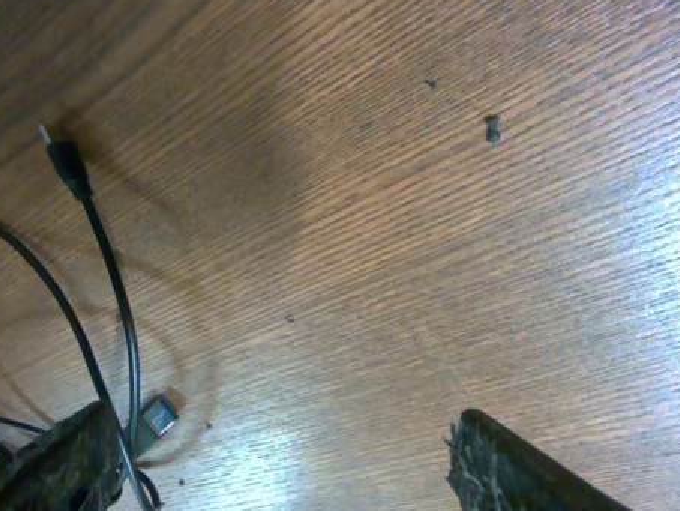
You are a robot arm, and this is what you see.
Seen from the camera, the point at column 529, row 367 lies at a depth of 17 centimetres.
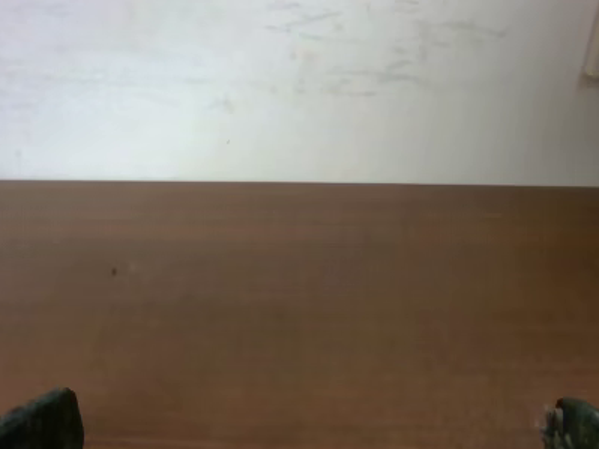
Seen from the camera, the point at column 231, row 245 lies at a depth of 49 centimetres.
